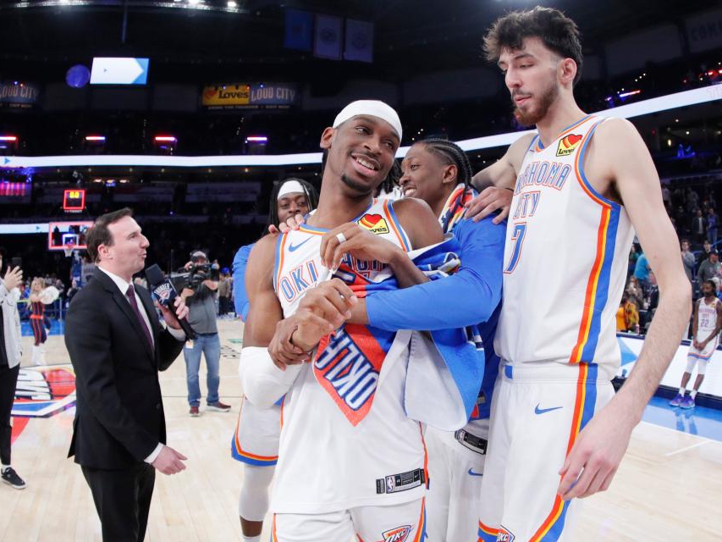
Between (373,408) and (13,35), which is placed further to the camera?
(13,35)

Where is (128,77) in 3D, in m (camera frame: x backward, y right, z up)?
(-22.59, -9.02, 7.49)

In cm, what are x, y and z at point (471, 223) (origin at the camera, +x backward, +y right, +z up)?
(-171, 32, 14)

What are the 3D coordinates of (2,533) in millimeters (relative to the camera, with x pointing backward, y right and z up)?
(-3684, -2268, -1655)

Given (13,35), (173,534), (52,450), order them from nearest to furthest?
(173,534), (52,450), (13,35)

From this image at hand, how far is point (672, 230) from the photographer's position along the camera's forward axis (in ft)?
4.53

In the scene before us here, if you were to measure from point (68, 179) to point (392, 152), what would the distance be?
30.9 m

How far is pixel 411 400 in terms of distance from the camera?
1.51m

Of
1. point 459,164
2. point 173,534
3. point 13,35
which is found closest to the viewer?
point 459,164

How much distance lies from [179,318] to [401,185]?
1388mm

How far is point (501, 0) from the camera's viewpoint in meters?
18.5

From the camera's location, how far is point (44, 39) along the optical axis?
77.2 ft

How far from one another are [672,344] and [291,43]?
19430 mm

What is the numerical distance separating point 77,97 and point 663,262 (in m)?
29.9

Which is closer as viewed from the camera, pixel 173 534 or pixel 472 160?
pixel 173 534

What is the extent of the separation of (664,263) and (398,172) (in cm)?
146

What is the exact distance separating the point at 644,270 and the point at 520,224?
11.3 m

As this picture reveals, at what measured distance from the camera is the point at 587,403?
153 centimetres

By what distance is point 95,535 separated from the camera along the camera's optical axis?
12.1 feet

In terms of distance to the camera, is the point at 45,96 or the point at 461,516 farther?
the point at 45,96

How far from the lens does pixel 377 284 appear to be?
1502mm

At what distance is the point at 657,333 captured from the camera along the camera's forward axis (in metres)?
1.33

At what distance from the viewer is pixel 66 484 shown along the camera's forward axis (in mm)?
4580
